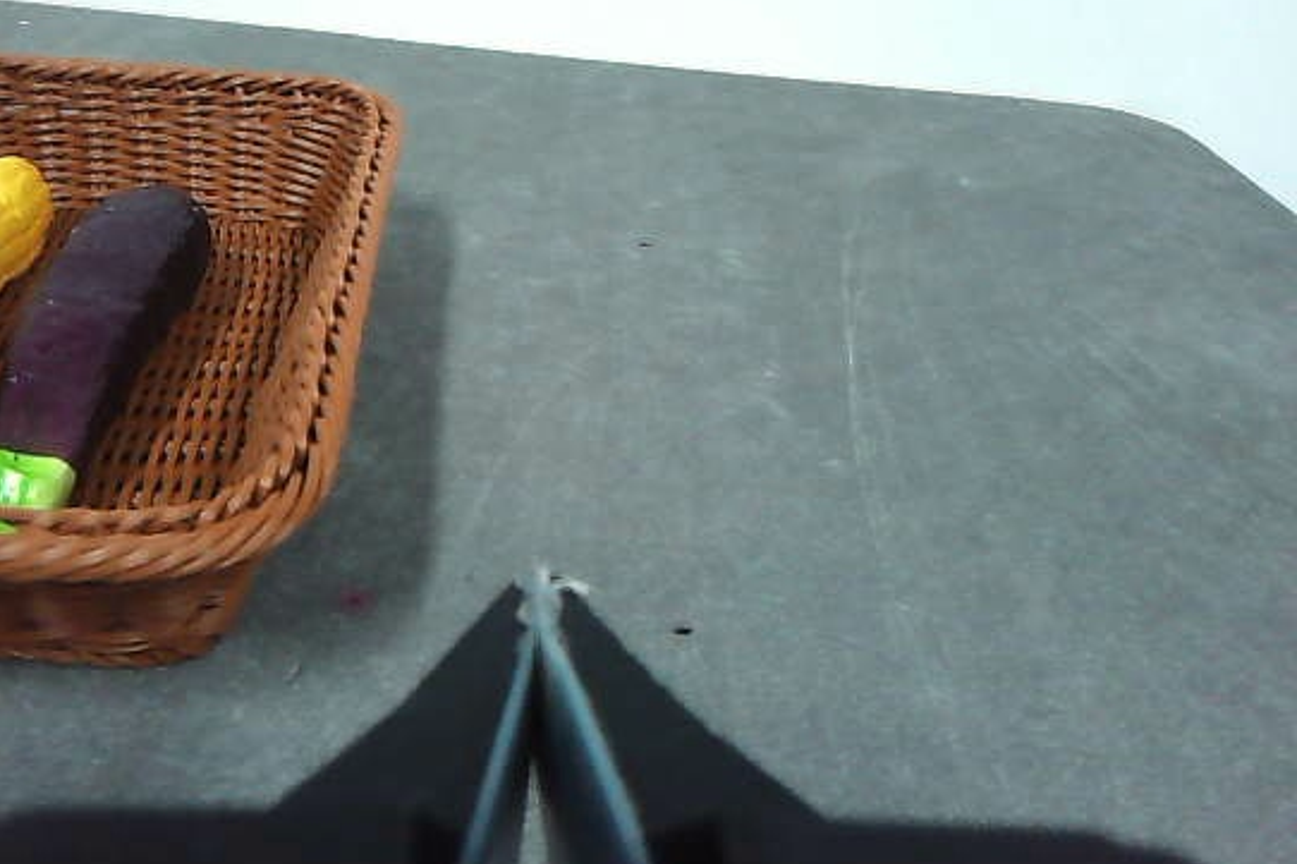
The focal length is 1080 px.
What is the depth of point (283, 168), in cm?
44.3
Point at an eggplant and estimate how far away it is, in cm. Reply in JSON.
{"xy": [130, 269], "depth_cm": 33.3}
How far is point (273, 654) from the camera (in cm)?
27.2
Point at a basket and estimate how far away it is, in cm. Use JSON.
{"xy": [221, 451], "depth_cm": 33.2}
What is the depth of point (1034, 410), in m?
0.402
